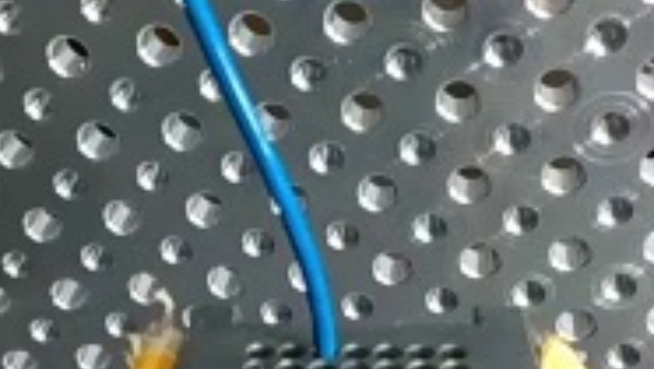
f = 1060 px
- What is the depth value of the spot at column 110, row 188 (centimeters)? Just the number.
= 24.2
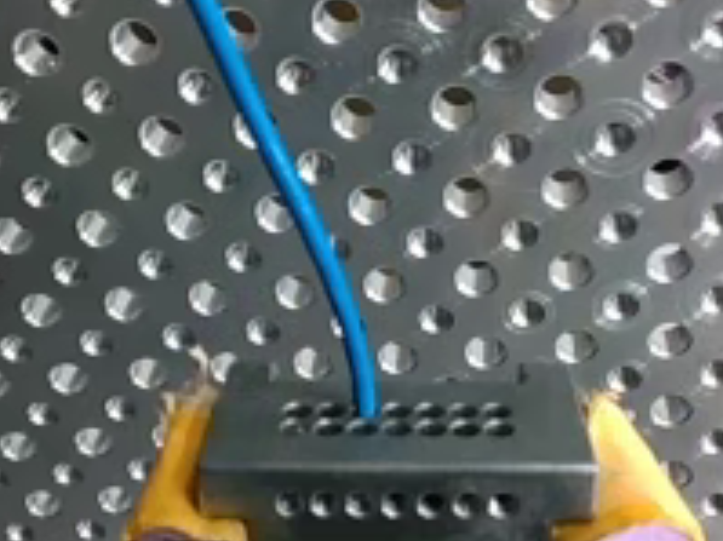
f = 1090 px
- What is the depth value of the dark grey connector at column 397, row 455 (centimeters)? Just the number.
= 11.5
